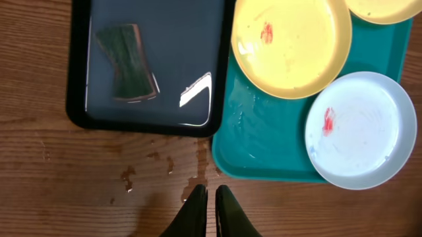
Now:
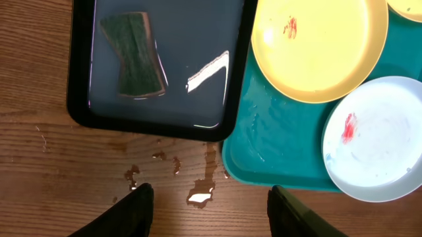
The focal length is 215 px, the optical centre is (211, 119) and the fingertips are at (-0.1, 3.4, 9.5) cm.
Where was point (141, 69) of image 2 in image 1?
[133, 74]
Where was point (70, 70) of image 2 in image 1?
[68, 77]
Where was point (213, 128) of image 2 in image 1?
[203, 126]
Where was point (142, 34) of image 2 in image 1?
[133, 43]
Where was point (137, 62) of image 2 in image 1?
[130, 68]
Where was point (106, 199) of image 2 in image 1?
[104, 200]
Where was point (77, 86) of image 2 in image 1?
[75, 92]
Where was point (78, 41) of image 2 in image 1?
[76, 52]
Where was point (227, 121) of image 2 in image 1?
[214, 118]
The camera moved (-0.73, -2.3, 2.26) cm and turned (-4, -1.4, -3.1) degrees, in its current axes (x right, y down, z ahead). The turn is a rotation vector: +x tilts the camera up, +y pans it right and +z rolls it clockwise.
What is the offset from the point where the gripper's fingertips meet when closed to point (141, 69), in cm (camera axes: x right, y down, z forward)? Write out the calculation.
Same point in image 1: (133, 74)
Lens distortion: small
With the camera's turn undone = (133, 74) rotated by (4, 1.4, 3.1) degrees = (141, 54)
Disparity in y = 54 − 69 = -15 px
Pixels from centre = 54 − 119 = -65 px
Depth = (focal length × move down − pixels from centre × move ahead) ÷ disparity = (215 × (-2.3) − (-65) × 2.26) ÷ (-15) = (-494.5 − (-146.9)) ÷ (-15) = -347.6 ÷ (-15) = 23.2 cm
Right of the camera = (x − centre x) × depth ÷ focal length = (141 − 211) × 23.2 ÷ 215 = -7.6 cm
Down from the camera = (y − centre y) × depth ÷ focal length = (69 − 119) × 23.2 ÷ 215 = -5.4 cm
From the fingertips = (right, down, depth) − fingertips = (-7.6, -5.4, 23.2) − (-0.1, 3.4, 9.5) = (-7.5, -8.8, 13.7) cm
Is that point where the fingertips would close? no
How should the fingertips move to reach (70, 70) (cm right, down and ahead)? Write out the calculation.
Same point in image 1: (68, 77)
Lens distortion: small
With the camera's turn undone = (68, 77) rotated by (4, 1.4, 3.1) degrees = (76, 54)
Disparity in y = 54 − 70 = -16 px
Pixels from centre = 54 − 119 = -65 px
Depth = (focal length × move down − pixels from centre × move ahead) ÷ disparity = (215 × (-2.3) − (-65) × 2.26) ÷ (-16) = (-494.5 − (-146.9)) ÷ (-16) = -347.6 ÷ (-16) = 21.7 cm
Right of the camera ≈ -14.5 cm
Down from the camera ≈ -5.0 cm
From the fingertips = (right, down, depth) − fingertips = (-14.5, -5.0, 21.7) − (-0.1, 3.4, 9.5) = (-14.4, -8.4, 12.2) cm
Is that point where the fingertips would close? no
